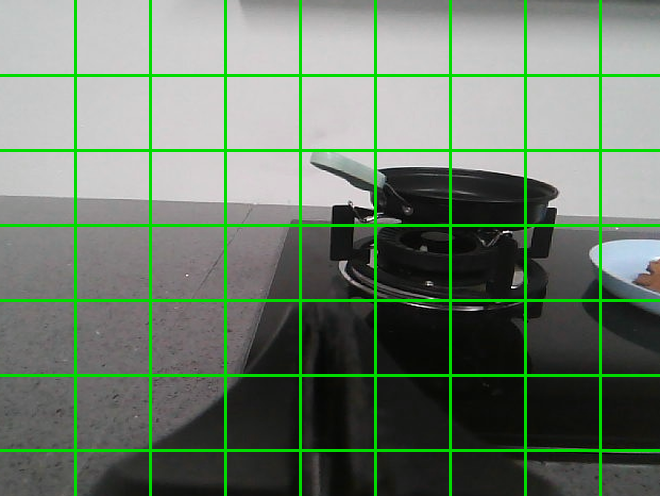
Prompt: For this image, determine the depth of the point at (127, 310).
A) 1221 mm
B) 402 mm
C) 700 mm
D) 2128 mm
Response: B

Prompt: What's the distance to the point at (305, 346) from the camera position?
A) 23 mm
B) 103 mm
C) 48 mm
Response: B

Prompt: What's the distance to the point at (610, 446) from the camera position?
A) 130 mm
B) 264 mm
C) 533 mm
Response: B

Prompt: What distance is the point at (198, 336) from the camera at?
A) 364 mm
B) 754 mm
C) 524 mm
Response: A

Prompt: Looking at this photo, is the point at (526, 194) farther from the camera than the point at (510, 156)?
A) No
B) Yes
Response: A

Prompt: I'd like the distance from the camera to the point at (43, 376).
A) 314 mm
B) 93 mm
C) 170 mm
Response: A

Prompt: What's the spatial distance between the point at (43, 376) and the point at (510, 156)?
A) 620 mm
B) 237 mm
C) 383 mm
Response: A

